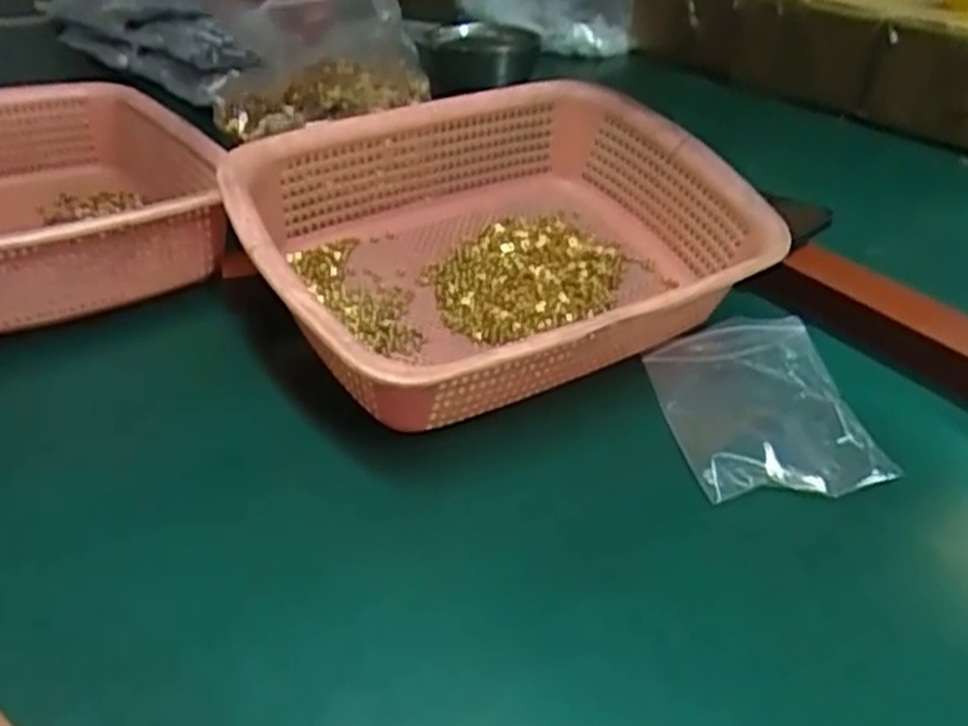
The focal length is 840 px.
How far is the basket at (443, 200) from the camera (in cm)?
51.5
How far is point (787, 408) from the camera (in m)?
0.452
